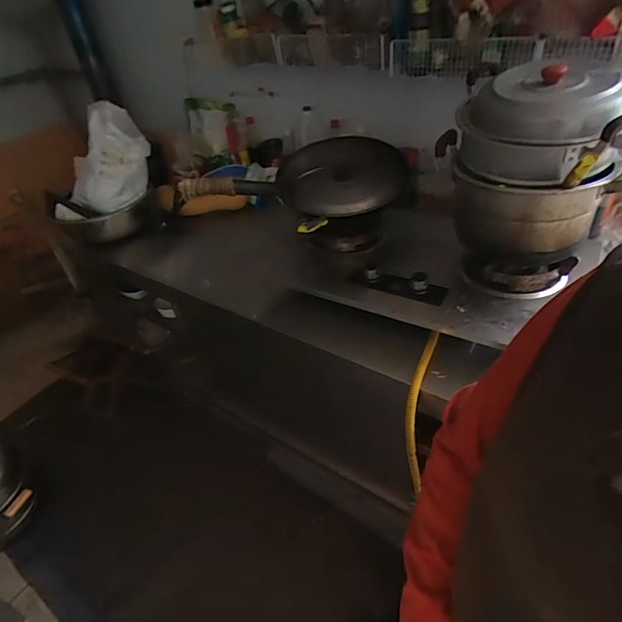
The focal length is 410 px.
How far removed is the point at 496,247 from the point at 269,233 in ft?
2.117

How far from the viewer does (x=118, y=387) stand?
5.824ft

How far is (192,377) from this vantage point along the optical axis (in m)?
1.795

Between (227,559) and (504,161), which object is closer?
(504,161)

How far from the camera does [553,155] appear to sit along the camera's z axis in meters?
0.657

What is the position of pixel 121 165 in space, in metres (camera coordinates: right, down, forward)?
(-0.668, -0.510, 1.419)

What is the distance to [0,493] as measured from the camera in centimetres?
139.1

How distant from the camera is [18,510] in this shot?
1.363 m

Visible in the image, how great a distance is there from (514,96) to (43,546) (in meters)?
1.878

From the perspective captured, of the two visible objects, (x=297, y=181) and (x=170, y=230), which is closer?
(x=297, y=181)

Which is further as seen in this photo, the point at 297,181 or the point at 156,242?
the point at 156,242

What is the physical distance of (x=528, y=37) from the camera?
90.1 cm

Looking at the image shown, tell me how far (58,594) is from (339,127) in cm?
186.5

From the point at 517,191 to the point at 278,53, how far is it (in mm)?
1086

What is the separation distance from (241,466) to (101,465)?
540 millimetres

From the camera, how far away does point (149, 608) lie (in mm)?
1383

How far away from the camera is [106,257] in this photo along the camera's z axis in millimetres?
1516

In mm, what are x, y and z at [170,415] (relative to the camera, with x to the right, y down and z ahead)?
(-574, 425, 1657)

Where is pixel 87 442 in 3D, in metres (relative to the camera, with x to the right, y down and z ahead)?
(-0.898, 0.528, 1.629)

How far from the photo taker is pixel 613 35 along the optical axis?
84.0cm

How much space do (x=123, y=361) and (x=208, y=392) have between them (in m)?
0.431

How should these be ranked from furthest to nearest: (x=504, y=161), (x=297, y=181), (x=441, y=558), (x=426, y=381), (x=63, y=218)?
(x=63, y=218) → (x=297, y=181) → (x=426, y=381) → (x=504, y=161) → (x=441, y=558)

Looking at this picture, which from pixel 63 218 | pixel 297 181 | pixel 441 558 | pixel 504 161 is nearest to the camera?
pixel 441 558
